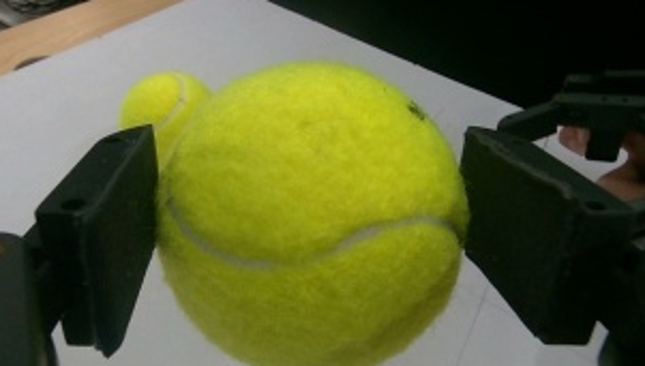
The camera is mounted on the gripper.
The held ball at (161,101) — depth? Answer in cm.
27.2 cm
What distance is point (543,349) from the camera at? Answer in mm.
277 mm
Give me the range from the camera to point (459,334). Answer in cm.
27.1 cm
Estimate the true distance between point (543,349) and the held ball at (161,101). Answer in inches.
10.5 in
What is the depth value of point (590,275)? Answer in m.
0.084 m
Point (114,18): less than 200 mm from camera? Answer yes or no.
no
